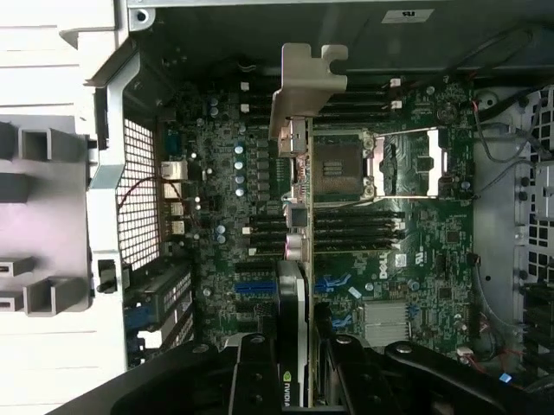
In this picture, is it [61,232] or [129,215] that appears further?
[61,232]

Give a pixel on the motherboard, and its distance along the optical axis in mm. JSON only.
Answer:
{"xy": [424, 241], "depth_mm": 344}

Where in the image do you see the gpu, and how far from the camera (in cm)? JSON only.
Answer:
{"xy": [293, 293], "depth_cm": 13.8}

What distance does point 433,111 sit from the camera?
33.6cm

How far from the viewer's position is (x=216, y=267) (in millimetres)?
345

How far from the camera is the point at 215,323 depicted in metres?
0.349

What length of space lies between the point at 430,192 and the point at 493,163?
11.0 centimetres

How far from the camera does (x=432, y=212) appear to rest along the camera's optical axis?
0.343 metres

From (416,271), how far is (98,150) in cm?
30.4

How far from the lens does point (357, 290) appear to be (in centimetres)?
34.6

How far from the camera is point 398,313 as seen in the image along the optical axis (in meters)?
0.341

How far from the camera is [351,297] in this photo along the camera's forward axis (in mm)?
347

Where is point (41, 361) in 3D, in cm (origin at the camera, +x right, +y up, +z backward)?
(-25.7, -16.5, -37.0)

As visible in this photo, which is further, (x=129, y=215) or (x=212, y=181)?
(x=212, y=181)

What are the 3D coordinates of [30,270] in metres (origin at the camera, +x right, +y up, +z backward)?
(-0.259, -0.062, -0.356)

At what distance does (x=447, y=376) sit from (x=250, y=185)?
27.1 centimetres

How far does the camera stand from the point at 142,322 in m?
0.226

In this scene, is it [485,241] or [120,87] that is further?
[485,241]

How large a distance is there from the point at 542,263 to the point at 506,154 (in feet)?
0.380
